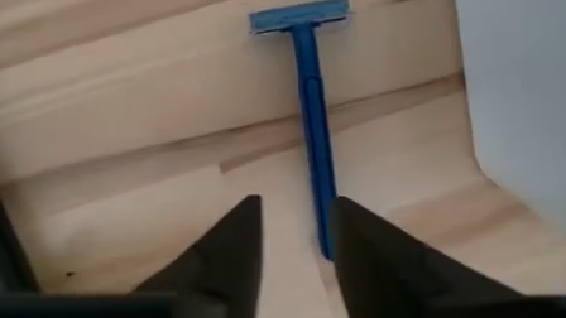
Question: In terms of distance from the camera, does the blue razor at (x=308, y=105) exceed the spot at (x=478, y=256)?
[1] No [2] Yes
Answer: [1] No

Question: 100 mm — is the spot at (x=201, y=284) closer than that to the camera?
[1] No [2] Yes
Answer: [2] Yes

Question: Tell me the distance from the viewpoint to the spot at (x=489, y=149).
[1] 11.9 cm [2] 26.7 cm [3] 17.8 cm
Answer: [3] 17.8 cm

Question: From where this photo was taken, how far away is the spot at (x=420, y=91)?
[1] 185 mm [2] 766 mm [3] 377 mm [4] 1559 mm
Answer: [1] 185 mm

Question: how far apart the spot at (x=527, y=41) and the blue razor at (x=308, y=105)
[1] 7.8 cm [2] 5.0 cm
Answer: [1] 7.8 cm

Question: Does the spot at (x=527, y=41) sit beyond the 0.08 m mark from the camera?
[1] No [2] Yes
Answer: [2] Yes

